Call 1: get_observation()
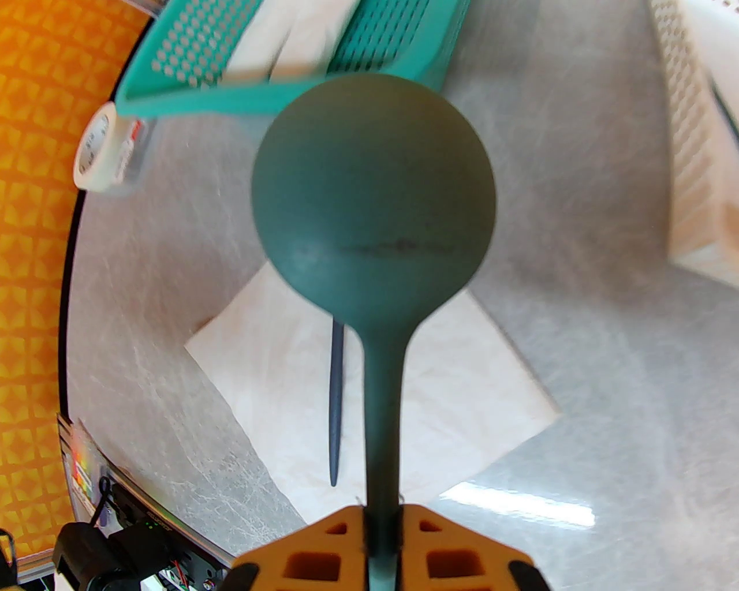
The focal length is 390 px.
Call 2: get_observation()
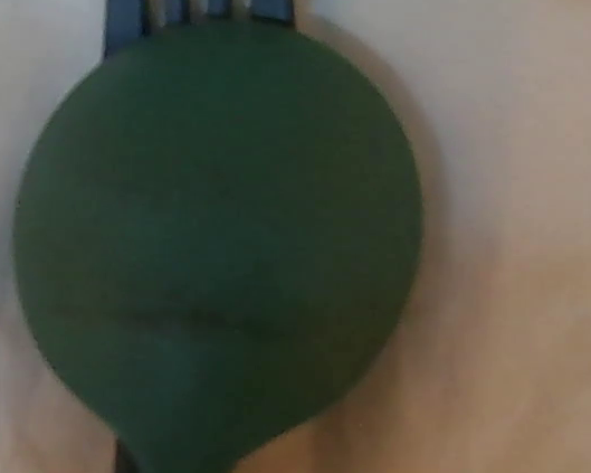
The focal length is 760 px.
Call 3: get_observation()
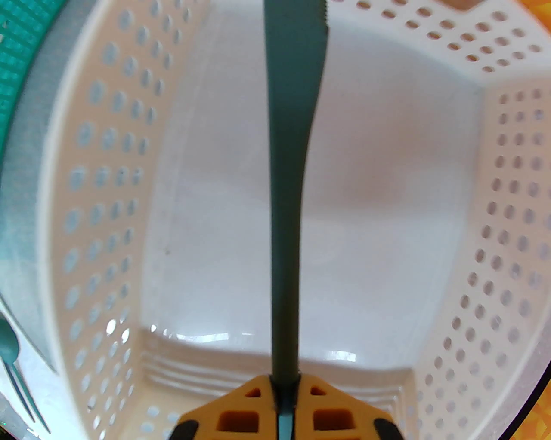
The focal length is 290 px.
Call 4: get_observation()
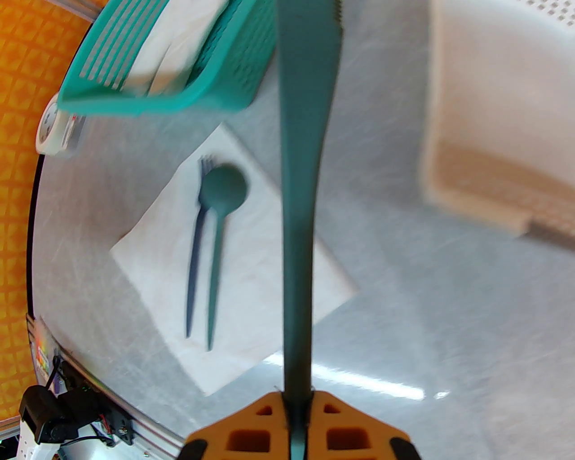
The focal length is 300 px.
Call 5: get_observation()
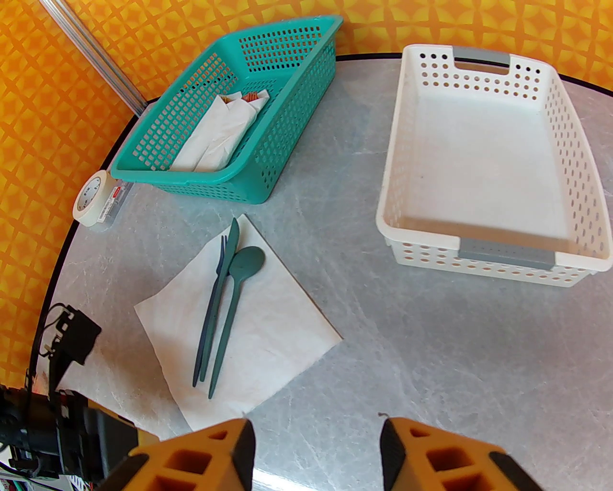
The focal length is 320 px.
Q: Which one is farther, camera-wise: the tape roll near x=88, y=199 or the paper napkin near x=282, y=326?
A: the tape roll
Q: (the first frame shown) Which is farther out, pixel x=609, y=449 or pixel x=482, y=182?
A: pixel x=609, y=449
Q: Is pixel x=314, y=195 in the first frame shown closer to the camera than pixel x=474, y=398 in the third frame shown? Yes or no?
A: yes
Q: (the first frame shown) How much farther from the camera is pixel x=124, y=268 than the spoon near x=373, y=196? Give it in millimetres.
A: 288 millimetres
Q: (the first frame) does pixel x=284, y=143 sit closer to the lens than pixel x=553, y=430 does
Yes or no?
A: yes
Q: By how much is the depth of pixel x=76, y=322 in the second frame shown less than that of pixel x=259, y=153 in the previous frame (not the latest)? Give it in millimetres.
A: 184 millimetres
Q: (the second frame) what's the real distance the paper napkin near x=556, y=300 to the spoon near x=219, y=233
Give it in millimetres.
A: 38 millimetres
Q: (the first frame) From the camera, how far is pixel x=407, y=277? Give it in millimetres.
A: 69 millimetres
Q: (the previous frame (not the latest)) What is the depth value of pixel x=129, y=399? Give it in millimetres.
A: 332 millimetres
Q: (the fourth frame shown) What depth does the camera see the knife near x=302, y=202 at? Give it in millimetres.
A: 60 millimetres
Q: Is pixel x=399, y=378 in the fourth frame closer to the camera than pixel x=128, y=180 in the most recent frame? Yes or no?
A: yes
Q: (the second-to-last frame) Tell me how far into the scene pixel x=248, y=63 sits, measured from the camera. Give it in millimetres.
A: 208 millimetres
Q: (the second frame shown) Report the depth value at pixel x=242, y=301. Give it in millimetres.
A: 75 millimetres
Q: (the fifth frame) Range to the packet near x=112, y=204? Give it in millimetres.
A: 495 millimetres
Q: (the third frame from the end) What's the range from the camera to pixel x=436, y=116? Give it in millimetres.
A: 143 millimetres
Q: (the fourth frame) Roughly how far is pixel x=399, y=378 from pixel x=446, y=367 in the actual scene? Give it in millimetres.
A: 42 millimetres
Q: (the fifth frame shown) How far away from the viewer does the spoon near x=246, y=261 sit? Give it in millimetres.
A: 354 millimetres
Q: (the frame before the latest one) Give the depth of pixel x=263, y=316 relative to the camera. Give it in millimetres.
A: 260 millimetres
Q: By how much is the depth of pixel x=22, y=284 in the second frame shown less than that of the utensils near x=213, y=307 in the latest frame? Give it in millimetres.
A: 267 millimetres
